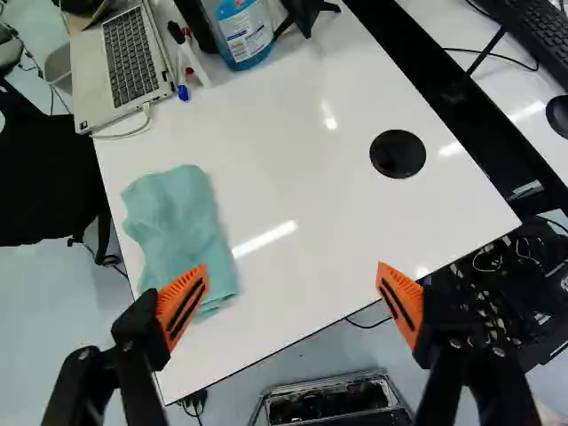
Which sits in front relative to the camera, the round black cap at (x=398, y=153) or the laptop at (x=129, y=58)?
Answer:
the round black cap
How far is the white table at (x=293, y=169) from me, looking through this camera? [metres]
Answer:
0.361 metres
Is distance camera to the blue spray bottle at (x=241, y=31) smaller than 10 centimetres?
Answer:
no
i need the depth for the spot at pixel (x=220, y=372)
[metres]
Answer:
0.302 metres
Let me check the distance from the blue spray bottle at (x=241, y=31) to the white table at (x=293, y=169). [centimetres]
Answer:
24.7 centimetres
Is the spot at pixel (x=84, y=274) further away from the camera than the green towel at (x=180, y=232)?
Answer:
yes
